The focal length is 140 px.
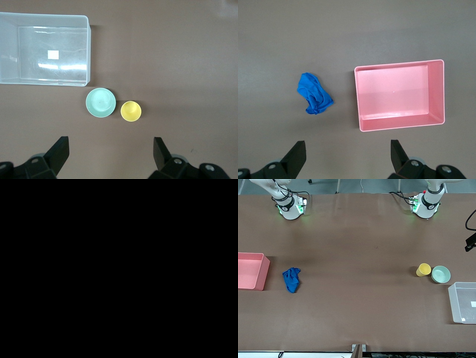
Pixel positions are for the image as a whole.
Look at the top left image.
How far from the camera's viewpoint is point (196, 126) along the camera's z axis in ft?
2.06

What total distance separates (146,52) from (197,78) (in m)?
0.24

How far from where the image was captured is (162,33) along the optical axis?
586 millimetres

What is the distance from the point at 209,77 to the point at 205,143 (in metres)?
0.29

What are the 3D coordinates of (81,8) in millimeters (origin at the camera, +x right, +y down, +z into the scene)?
(-155, -330, 575)

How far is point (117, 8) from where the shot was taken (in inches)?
22.63

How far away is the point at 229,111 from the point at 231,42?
0.29 m

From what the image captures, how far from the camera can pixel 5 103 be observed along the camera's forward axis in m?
0.61

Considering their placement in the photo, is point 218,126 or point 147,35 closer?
point 147,35

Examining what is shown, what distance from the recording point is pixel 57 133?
62.6 cm

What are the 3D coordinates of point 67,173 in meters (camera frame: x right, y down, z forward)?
(-0.236, 0.370, 0.645)

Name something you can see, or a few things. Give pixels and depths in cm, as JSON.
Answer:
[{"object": "box", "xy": [88, 52], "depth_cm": 53.8}, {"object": "bowl", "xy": [100, 102], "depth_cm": 61.5}, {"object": "cup", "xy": [131, 111], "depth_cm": 60.1}]

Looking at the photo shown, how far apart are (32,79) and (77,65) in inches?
7.88

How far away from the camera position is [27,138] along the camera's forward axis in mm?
626

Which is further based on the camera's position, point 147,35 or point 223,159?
point 223,159

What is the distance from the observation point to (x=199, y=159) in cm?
64.3

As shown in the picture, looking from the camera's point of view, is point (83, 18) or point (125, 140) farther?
point (125, 140)

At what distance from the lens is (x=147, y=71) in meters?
0.60
